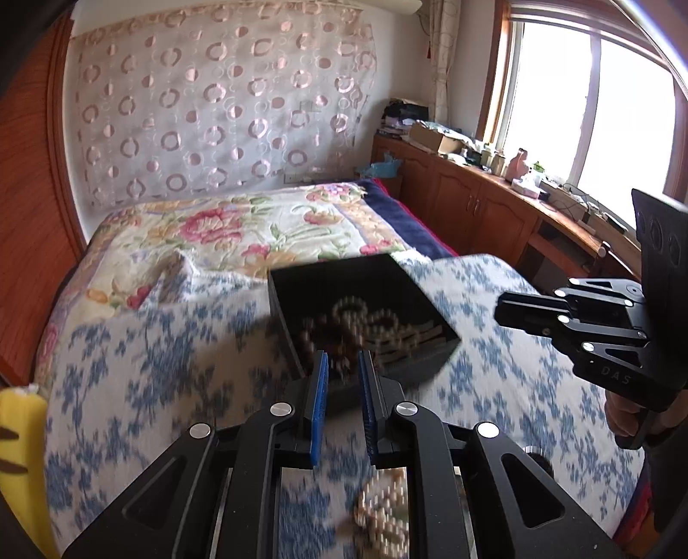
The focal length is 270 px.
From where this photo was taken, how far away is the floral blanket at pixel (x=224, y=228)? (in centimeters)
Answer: About 93.1 centimeters.
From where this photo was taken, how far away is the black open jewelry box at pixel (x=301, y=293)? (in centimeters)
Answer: About 25.4 centimeters.
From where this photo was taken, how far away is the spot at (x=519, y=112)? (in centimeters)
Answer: About 124.5 centimeters.
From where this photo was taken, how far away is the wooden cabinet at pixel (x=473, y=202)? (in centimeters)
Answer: About 132.7 centimeters.
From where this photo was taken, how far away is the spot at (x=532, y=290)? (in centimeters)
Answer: About 36.1 centimeters.
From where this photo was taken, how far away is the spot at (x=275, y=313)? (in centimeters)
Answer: About 21.6 centimeters.
